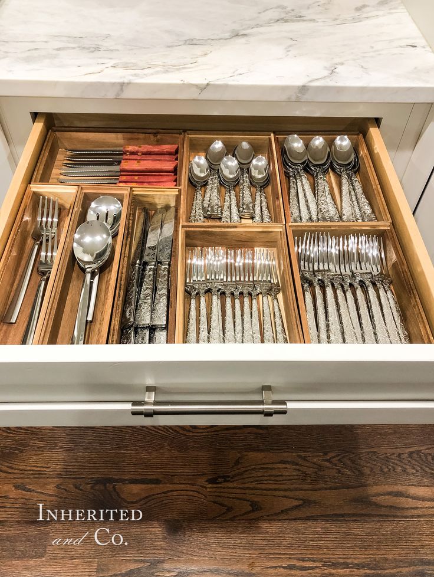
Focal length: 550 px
[request] What's the distance to the silver knife at pixel 149,272 from the camera position?
[reply] ~0.787 metres
[request] Looking at this photo, what's the depth of the silver dinner fork at pixel 43,268?
[reply] ~0.791 metres
[request] Which is farther away in this picture, the silver soup spoon at pixel 89,262 or the point at 99,436?
[reply] the point at 99,436
[request] Does the bamboo divider tray at pixel 75,277 lie beyond 0.33 metres of the camera?
[reply] yes
[request] Which object, the point at 125,494 or the point at 238,302, has more distance to the camera?
[reply] the point at 125,494
